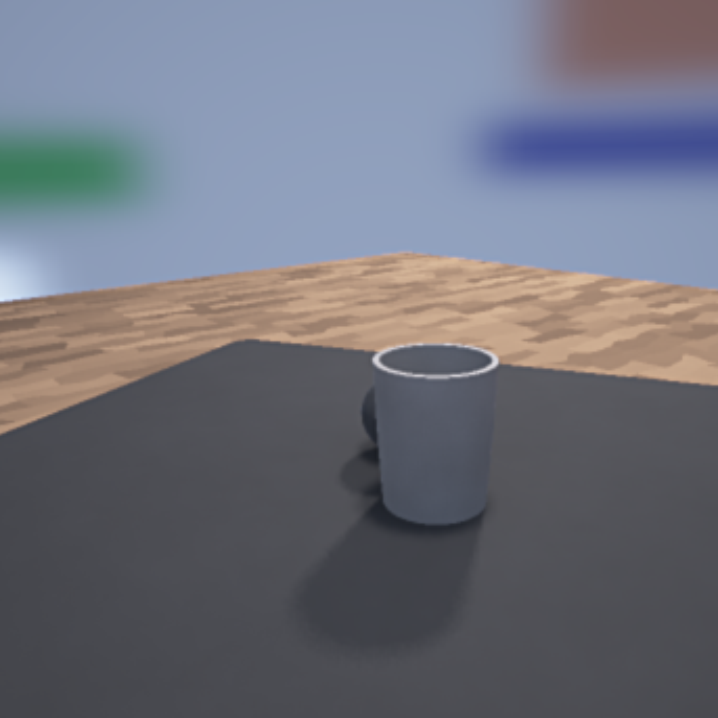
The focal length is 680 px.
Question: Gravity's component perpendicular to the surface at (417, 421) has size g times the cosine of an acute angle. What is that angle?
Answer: 87 degrees

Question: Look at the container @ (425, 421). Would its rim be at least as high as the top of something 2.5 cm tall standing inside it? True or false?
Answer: true

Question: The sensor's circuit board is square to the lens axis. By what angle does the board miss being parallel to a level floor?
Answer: 74 degrees

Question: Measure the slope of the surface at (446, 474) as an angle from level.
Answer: 86 degrees

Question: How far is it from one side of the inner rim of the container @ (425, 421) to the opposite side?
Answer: 4.6 cm

